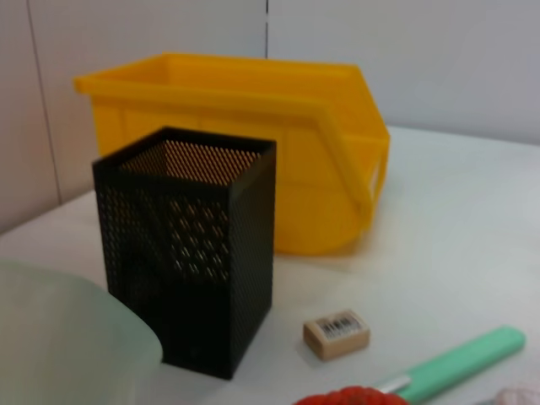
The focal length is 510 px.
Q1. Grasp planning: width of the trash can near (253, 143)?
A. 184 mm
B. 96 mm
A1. B. 96 mm

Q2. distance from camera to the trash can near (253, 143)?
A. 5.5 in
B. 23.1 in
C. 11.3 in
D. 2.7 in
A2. C. 11.3 in

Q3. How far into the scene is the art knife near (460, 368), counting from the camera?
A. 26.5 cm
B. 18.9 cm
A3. A. 26.5 cm

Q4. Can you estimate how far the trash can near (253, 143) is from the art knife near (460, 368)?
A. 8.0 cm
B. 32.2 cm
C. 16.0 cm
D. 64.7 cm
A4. C. 16.0 cm

